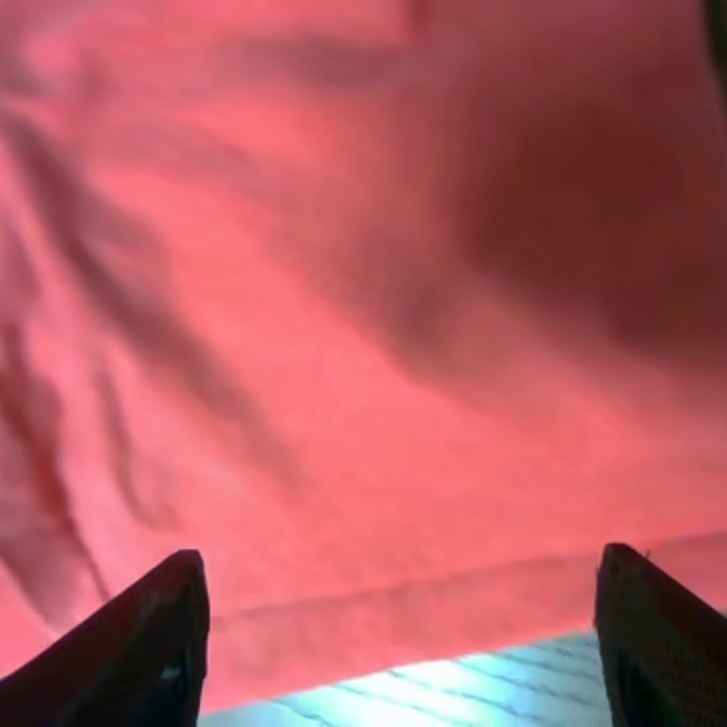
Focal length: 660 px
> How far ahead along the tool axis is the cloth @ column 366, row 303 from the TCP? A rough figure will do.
About 3 in.
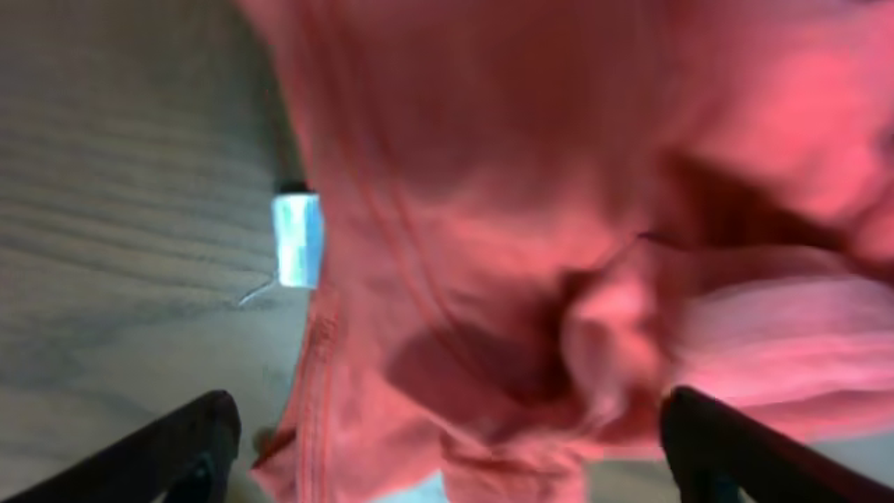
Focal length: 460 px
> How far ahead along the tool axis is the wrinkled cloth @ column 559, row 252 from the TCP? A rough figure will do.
About 2 in.
